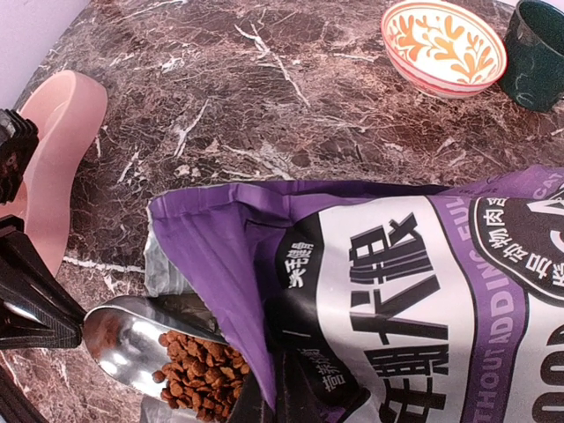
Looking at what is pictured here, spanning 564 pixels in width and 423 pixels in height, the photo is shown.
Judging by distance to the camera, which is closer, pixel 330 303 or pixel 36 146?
pixel 330 303

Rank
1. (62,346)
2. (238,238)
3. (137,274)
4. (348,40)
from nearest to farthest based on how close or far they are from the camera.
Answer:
(238,238), (62,346), (137,274), (348,40)

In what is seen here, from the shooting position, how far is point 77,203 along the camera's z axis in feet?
0.968

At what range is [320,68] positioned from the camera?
0.918 feet

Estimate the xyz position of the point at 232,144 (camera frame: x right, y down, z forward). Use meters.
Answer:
(-0.038, -0.062, 0.272)

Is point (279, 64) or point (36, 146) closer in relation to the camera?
point (36, 146)

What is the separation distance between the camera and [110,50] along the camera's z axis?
14.90 inches

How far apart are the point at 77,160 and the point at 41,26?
18.04 inches

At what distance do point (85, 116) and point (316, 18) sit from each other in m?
0.299

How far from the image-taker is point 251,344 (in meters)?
0.082

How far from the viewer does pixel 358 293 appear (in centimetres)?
8.9

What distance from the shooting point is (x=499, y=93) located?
232 millimetres

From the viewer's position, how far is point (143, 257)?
25.6cm

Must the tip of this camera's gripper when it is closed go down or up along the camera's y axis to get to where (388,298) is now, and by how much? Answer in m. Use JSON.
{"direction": "up", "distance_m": 0.026}

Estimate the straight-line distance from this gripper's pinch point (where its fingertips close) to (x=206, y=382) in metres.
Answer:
0.072

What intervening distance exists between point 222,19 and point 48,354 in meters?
0.460

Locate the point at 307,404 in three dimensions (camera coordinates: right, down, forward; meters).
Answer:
(0.008, 0.047, 0.063)

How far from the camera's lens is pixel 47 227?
10.22 inches

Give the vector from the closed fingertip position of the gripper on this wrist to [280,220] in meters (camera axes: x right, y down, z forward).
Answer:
(0.002, -0.048, 0.030)

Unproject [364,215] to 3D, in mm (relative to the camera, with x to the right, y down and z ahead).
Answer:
(34, 1, 112)

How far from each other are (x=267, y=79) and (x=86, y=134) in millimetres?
224

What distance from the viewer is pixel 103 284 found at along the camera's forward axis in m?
0.257

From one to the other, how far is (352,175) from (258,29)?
22.0 centimetres

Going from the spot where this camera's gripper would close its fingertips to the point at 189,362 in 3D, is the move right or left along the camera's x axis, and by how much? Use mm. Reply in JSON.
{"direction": "left", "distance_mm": 46}

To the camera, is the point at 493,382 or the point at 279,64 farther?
the point at 279,64

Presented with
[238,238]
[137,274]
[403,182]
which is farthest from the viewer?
[137,274]
